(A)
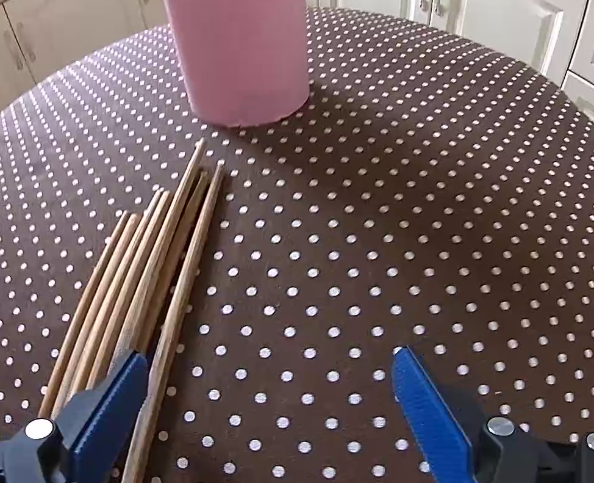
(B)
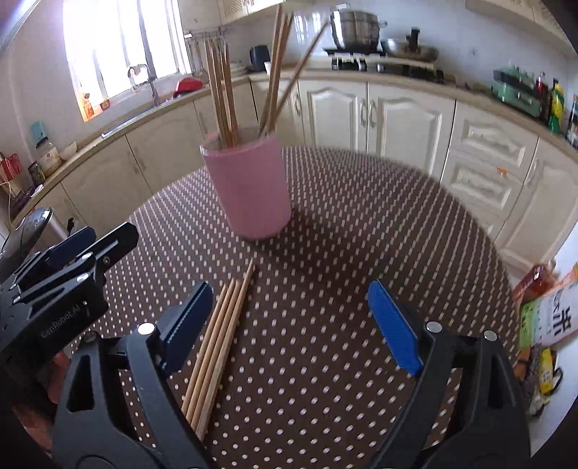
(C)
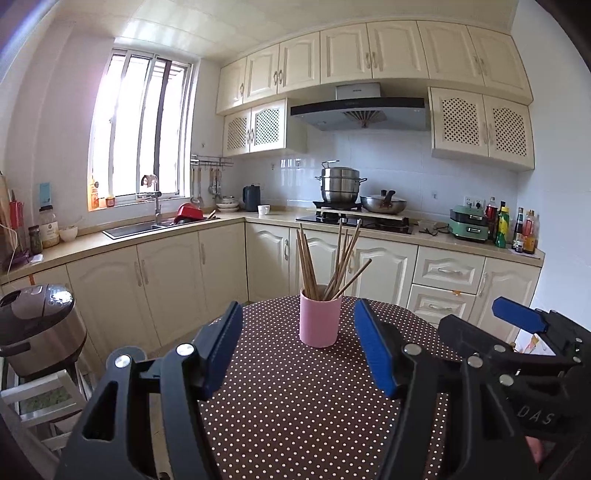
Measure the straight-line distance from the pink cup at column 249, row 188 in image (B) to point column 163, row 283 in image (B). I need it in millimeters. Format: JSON {"result_mm": 148}
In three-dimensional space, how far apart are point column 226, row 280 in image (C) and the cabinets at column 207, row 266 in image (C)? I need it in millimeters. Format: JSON {"result_mm": 224}
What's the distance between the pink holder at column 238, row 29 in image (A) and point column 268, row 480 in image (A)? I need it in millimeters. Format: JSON {"result_mm": 197}
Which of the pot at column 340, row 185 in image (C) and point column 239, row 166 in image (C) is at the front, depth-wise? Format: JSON {"result": "pot at column 340, row 185 in image (C)"}
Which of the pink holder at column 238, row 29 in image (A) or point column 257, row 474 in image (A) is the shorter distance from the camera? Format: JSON {"result": "point column 257, row 474 in image (A)"}
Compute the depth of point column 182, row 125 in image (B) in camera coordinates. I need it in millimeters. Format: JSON {"result_mm": 1055}
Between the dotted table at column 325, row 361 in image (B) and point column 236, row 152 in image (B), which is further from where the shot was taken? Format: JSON {"result": "point column 236, row 152 in image (B)"}
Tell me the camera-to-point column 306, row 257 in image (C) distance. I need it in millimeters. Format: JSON {"result_mm": 474}
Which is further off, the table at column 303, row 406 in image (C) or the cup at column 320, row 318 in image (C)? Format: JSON {"result": "cup"}
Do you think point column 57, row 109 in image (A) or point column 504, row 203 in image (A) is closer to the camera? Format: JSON {"result": "point column 504, row 203 in image (A)"}
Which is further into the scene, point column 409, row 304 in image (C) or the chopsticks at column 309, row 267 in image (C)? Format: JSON {"result": "point column 409, row 304 in image (C)"}
